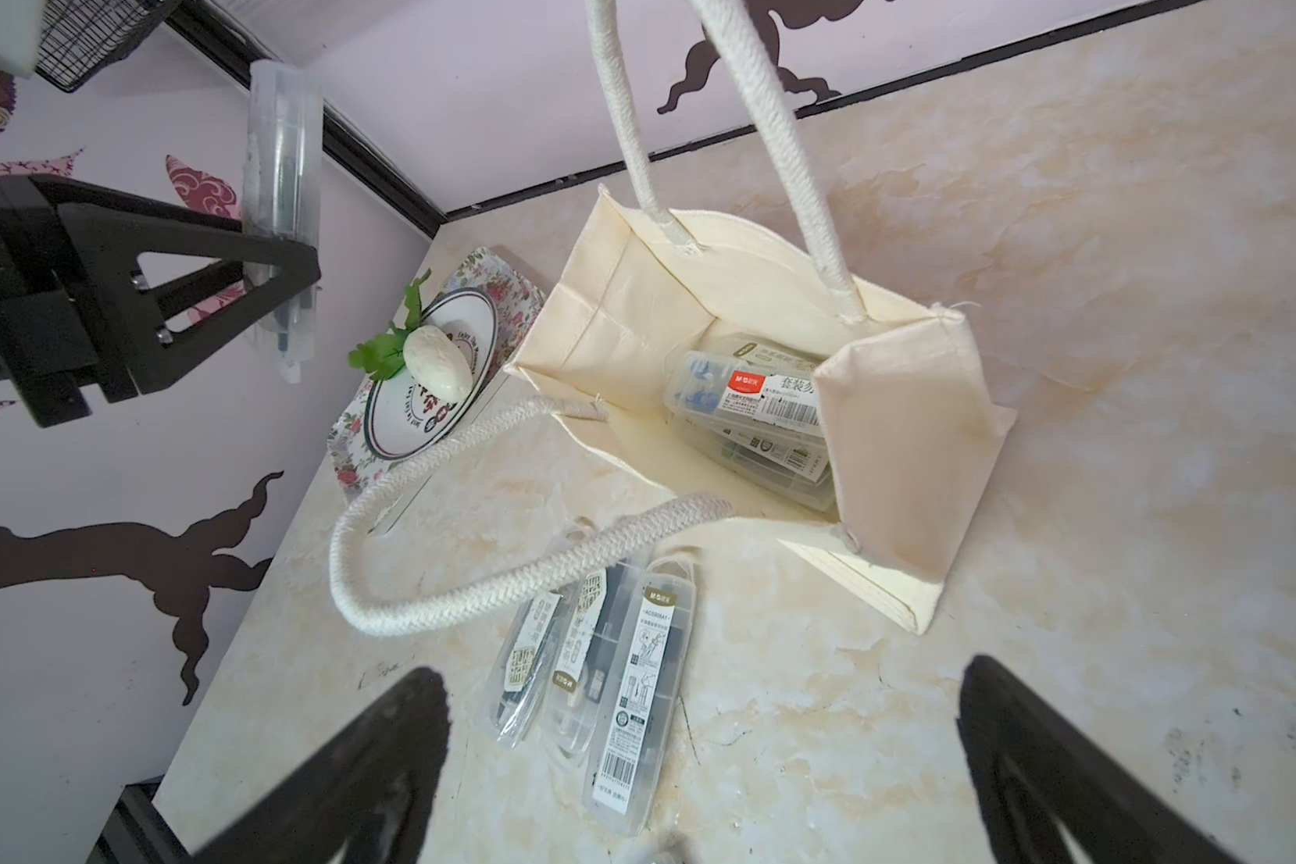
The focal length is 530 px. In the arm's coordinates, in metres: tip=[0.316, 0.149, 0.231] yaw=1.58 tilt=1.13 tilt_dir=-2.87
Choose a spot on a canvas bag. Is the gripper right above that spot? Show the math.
Canvas bag: at (672, 281)
Where the gripper would land: (919, 749)
Error right in the picture ≈ -0.088 m
Error up in the picture ≈ 0.242 m
Picture right, in the arm's axes = (cos(yaw), sin(yaw)) = (cos(1.58), sin(1.58)) = (-0.009, 1.000)
Picture up, in the arm's axes = (-sin(yaw), cos(yaw)) = (-1.000, -0.009)
Move = error right · picture right + error up · picture up = -0.088 · (-0.009, 1.000) + 0.242 · (-1.000, -0.009) = (-0.241, -0.090) m
New position = tip + move = (0.316, 0.149) + (-0.241, -0.090) = (0.075, 0.059) m
Distance to move = √((-0.241)² + (-0.090)²) = 0.257 m
Lined up (within 0.02 m)? 0.257 ≥ 0.02, so no
